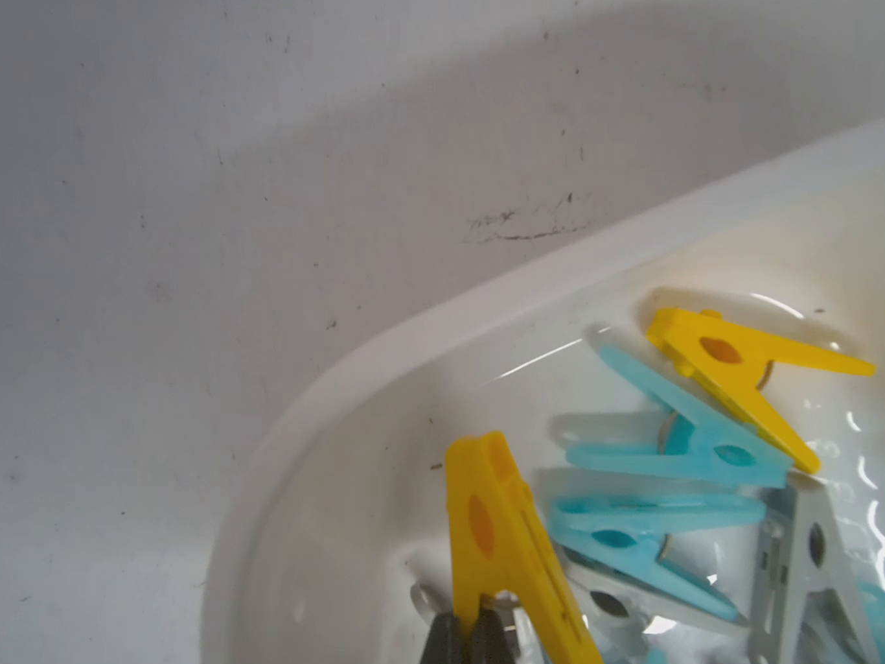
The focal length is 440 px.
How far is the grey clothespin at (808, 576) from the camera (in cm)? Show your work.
Real size ≈ 2.6 cm
Edges: (753, 594), (848, 564)
Apparent size = sqrt((848 - 753)^2 + (594 - 564)^2) = 100 px
Depth = focal length * real size / apparent size = 440 * 2.6 / 100 = 11.4 cm
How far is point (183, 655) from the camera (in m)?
0.13
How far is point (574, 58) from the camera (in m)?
0.11
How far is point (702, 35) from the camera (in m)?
0.11
